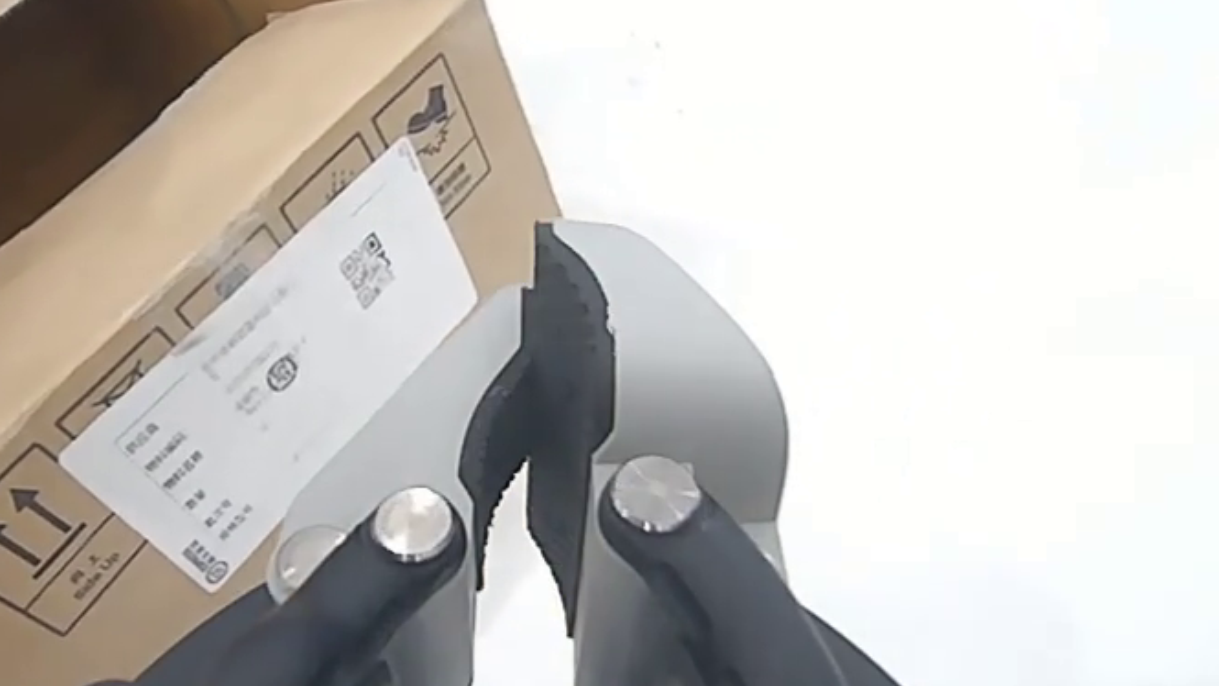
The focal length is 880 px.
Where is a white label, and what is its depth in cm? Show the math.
Pixel: (206, 450)
Edge pixels: (132, 527), (450, 230)
Size in pixels = sqrt((450 - 132)^2 + (527 - 230)^2) = 435 px
True size: about 12.8 cm
Depth = focal length * true size / size in pixels = 880 * 12.8 / 435 = 25.9 cm
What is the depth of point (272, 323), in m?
0.246
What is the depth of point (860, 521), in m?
0.292
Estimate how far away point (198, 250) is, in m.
0.222
